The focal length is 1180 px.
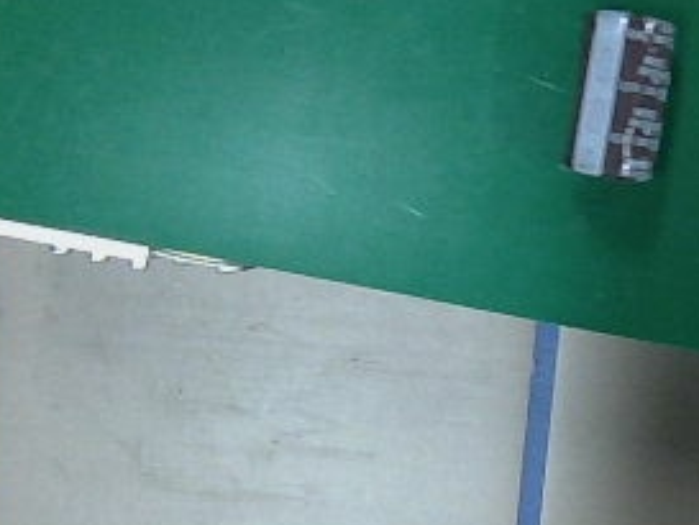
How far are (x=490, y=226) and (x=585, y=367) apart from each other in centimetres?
10.2

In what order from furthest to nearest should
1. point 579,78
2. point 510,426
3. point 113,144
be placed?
point 510,426 > point 113,144 > point 579,78

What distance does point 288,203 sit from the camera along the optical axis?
0.422 metres

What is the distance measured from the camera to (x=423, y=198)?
1.357ft

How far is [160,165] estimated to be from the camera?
42.8 centimetres

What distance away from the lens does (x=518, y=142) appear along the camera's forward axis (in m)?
0.407

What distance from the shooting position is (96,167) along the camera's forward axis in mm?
432

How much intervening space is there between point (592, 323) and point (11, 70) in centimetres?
21.9

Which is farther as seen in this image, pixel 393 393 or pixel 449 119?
pixel 393 393

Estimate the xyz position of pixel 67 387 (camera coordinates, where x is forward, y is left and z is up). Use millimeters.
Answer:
(521, 118, -54)

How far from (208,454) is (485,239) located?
6.80 inches

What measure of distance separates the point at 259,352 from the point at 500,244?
0.450ft

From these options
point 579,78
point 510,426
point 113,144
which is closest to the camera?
point 579,78

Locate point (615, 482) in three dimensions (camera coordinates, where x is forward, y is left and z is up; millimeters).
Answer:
(483, -111, -92)

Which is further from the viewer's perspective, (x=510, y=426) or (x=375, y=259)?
(x=510, y=426)

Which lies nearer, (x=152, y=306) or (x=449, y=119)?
(x=449, y=119)

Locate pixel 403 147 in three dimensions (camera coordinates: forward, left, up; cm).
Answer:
(41.4, -1.9, 4.0)

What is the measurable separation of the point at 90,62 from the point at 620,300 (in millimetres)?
200

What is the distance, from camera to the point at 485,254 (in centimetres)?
41.1

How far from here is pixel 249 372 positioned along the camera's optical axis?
0.506 meters

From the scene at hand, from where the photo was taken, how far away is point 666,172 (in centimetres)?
39.9

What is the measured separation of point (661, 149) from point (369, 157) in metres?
0.101

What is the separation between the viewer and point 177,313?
0.509 metres
